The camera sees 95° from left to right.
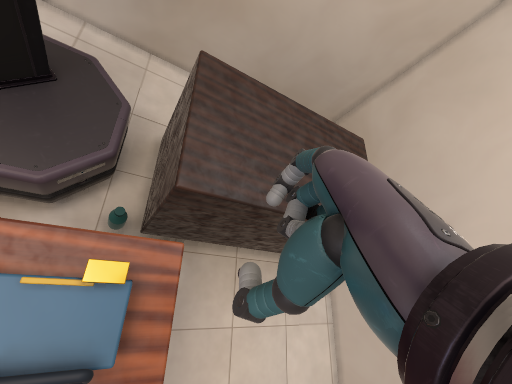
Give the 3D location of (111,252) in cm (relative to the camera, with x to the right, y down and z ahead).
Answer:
(-31.3, 13.1, 51.0)

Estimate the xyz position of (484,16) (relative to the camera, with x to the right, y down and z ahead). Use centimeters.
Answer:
(102.8, -78.9, 105.9)

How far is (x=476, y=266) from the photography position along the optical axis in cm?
5.5

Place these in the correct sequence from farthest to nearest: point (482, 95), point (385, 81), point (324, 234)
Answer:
point (385, 81)
point (482, 95)
point (324, 234)

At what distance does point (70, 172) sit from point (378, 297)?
0.863 meters

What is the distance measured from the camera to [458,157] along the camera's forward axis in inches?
39.93

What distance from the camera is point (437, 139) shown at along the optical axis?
3.617 ft

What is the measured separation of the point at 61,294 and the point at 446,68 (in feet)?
5.416

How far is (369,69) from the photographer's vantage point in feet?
4.367

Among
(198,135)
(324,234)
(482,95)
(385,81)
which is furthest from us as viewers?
(385,81)

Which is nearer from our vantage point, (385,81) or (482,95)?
(482,95)

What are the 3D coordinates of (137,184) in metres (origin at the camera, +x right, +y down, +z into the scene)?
(-0.513, -0.032, 1.020)

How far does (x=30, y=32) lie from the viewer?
0.593 m

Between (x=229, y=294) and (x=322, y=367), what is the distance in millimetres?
646

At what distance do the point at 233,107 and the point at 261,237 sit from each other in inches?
20.30

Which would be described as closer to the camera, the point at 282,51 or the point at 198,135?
the point at 198,135

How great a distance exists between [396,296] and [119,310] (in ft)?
1.632

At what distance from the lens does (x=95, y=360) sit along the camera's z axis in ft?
1.271

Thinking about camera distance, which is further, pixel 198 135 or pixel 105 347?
pixel 198 135

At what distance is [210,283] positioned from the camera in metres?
1.046

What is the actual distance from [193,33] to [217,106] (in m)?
0.765

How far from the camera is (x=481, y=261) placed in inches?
2.20

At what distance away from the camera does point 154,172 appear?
3.414 feet
